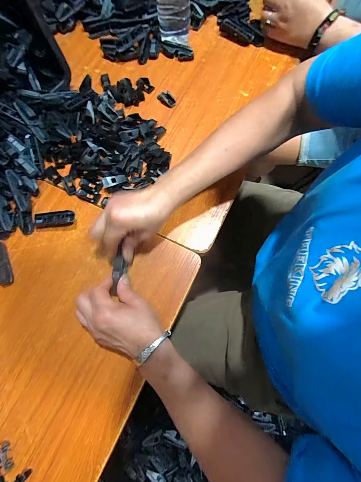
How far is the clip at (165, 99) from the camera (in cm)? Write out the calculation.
Edges: (160, 92), (173, 107)
Actual span ≈ 3.8 cm
Apparent span = √((173 - 160)² + (107 - 92)²) = 20 px
Focal length ≈ 230 px
Depth = focal length · actual span / apparent span = 230 · 3.8 / 20 = 43.7 cm
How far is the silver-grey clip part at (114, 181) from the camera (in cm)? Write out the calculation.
Edges: (102, 183), (125, 176)
Actual span ≈ 4.1 cm
Apparent span = √((125 - 102)² + (183 - 176)²) = 24 px
Depth = focal length · actual span / apparent span = 230 · 4.1 / 24 = 39.3 cm
